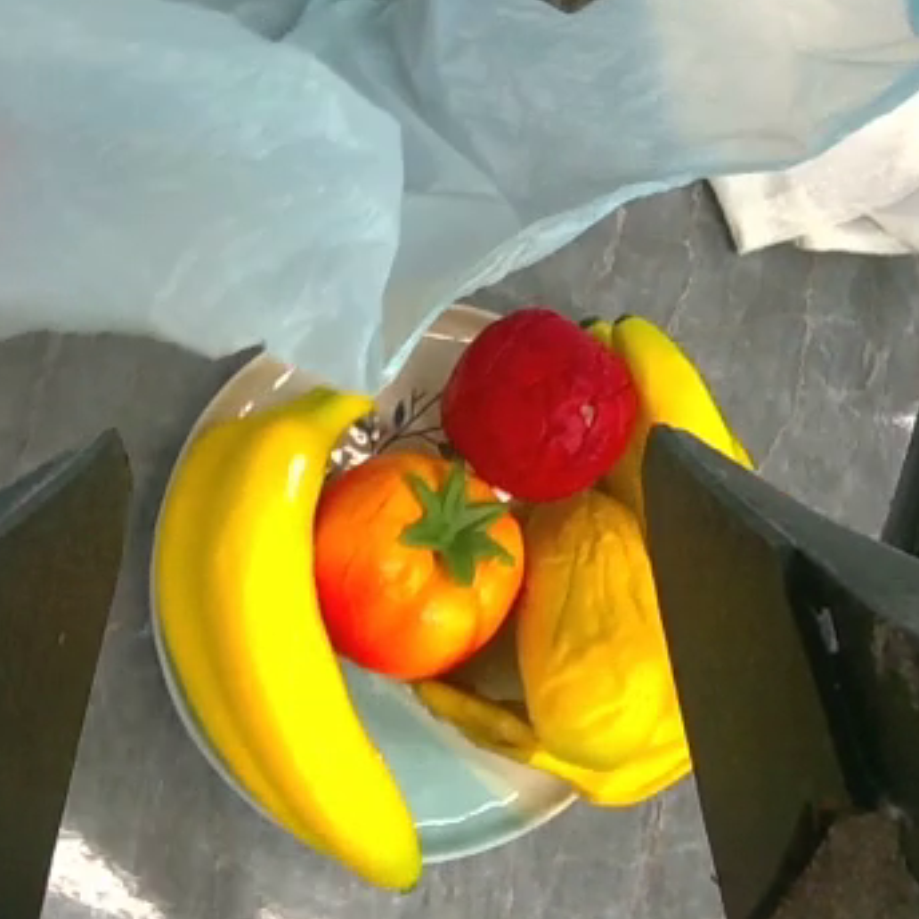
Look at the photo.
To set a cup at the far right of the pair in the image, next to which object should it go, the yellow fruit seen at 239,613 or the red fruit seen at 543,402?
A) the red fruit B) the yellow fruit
A)
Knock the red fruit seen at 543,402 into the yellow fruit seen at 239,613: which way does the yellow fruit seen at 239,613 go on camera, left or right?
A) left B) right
A)
